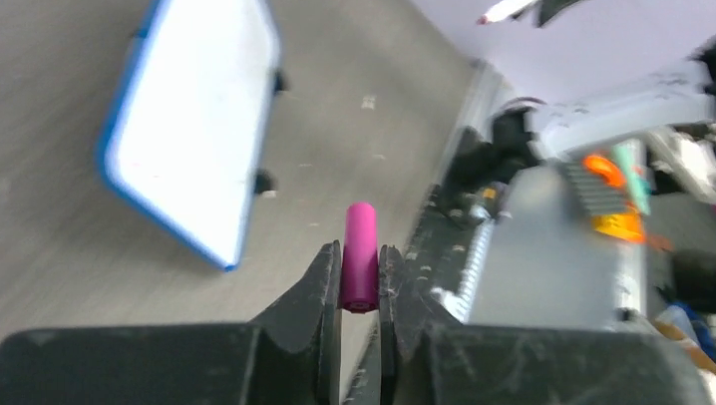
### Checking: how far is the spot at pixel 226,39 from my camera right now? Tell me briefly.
Roughly 0.391 meters.

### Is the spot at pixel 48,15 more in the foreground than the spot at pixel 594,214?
Yes.

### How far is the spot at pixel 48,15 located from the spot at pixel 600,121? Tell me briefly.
About 0.623 meters, straight-line.

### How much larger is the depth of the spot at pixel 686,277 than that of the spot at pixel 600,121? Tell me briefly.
Close to 2.419 meters.

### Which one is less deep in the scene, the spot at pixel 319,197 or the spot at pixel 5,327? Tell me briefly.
The spot at pixel 5,327 sits closer.

